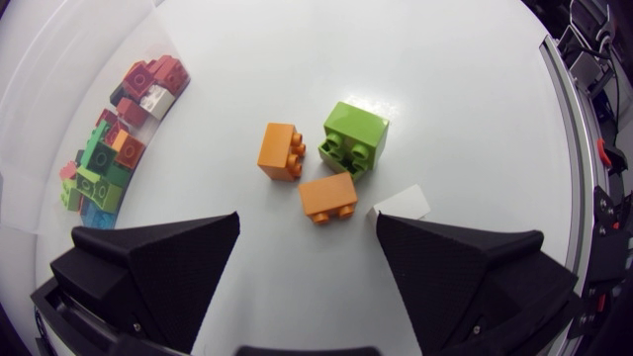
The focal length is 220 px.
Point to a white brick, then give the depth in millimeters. column 402, row 202, 120 mm
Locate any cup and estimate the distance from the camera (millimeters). I don't see the cup anywhere in the frame.
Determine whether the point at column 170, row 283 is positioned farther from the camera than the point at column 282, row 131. No
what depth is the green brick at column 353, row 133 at The green brick at column 353, row 133 sits about 114 mm away.
